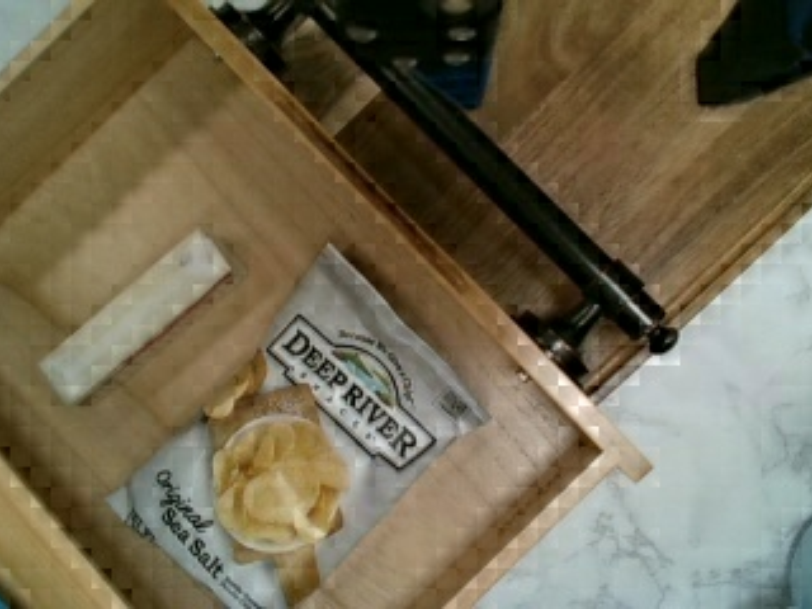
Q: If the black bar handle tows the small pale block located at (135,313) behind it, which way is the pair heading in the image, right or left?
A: Right
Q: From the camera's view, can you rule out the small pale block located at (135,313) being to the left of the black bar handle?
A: No
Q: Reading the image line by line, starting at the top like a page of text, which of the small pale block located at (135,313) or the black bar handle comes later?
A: The small pale block
